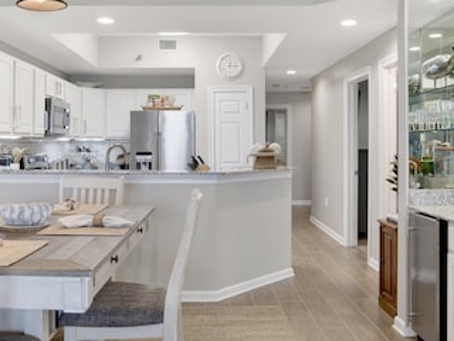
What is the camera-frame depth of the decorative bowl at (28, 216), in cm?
211.1
